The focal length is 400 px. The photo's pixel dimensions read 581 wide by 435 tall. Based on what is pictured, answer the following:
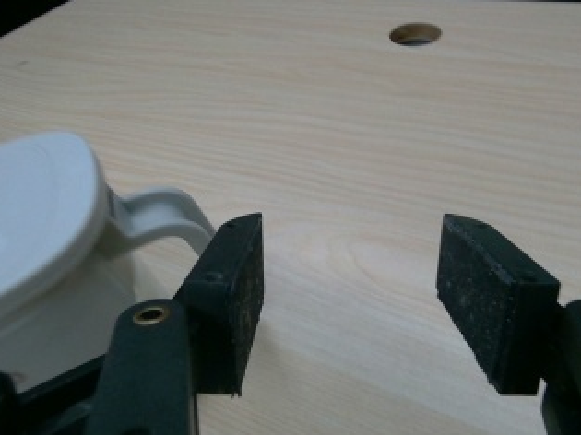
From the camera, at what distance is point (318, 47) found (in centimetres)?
39.6

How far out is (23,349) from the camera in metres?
0.116

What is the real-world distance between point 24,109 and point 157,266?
287 mm

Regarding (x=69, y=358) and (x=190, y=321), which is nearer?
(x=190, y=321)

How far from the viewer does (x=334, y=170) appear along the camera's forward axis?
0.904 ft

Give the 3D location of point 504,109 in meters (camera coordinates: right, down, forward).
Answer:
(0.158, -0.080, 0.284)

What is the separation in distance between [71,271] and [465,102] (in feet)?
0.936

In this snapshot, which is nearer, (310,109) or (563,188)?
(563,188)

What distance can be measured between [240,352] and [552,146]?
0.861 feet

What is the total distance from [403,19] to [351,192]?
0.251 metres

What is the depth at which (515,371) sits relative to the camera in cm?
7.1

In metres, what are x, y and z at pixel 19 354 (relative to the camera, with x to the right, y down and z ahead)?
(-0.074, 0.038, 0.115)

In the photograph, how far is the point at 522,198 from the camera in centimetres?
22.9

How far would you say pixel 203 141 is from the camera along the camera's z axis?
1.072ft

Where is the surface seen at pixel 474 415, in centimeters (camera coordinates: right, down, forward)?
(7.7, 8.3, 16.2)

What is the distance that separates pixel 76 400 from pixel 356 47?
0.383m

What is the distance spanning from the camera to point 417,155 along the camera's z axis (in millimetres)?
270

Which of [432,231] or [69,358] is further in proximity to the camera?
[432,231]

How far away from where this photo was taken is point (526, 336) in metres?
0.069

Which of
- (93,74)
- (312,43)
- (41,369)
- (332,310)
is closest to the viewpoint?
(41,369)

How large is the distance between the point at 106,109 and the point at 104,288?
304 mm

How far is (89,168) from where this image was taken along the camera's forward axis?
13.8 cm

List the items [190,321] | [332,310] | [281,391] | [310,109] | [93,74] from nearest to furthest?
[190,321]
[281,391]
[332,310]
[310,109]
[93,74]
